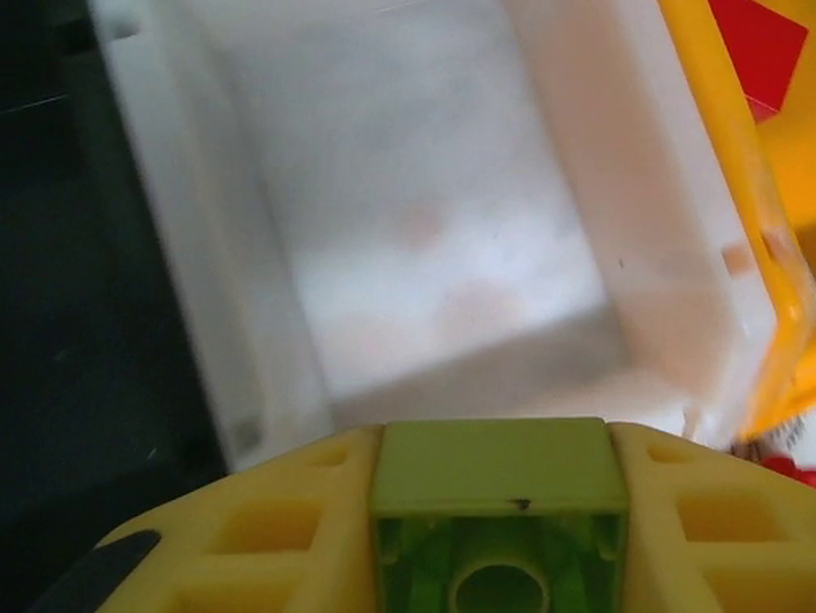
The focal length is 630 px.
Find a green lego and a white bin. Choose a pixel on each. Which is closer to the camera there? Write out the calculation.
Green lego: pixel (499, 515), depth ≈ 7.5 cm
White bin: pixel (441, 197), depth ≈ 21.2 cm
Comparison: 7.5 < 21.2
Closer to the camera: green lego
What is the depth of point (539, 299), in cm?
21.2
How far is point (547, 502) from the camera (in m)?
0.071
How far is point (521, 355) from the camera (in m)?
0.209
